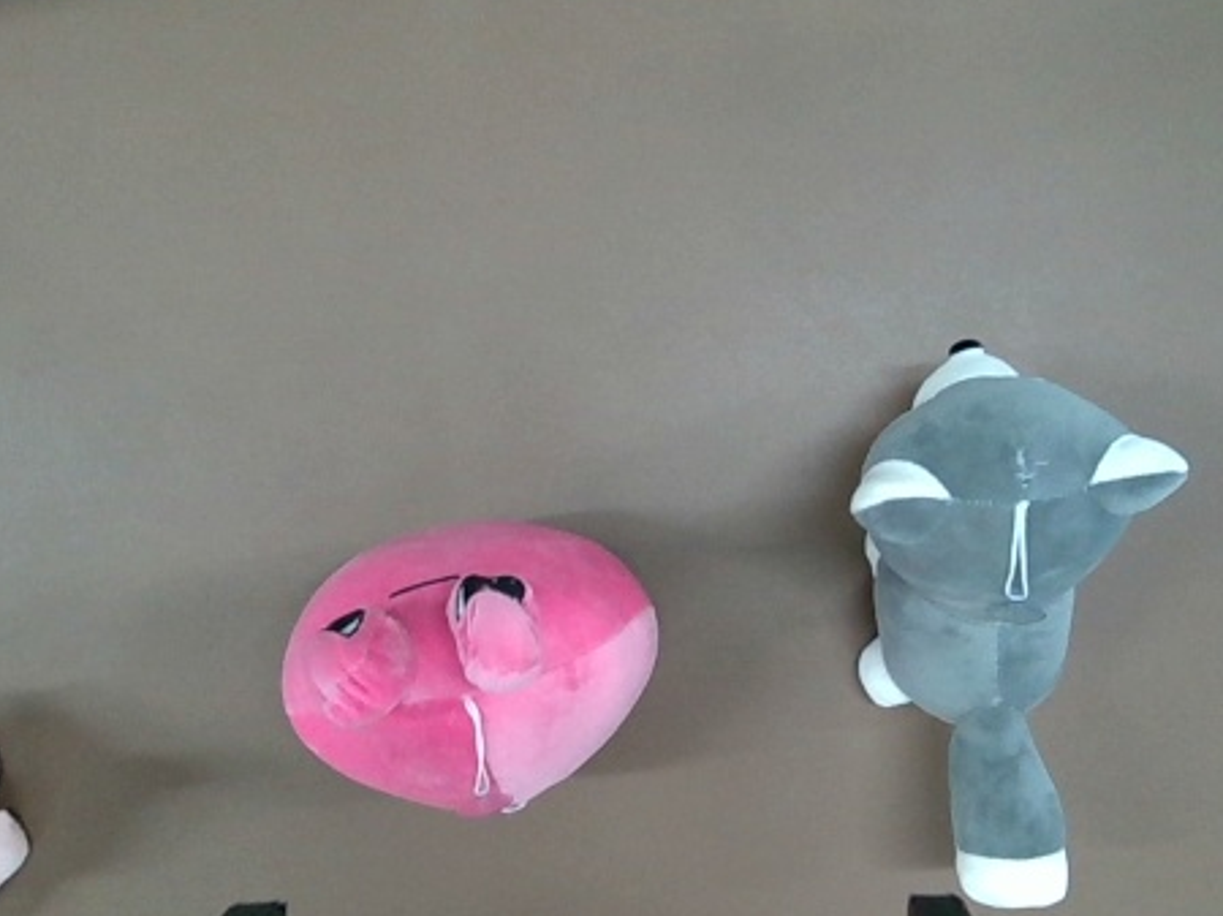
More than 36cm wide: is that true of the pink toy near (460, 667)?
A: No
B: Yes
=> A: No
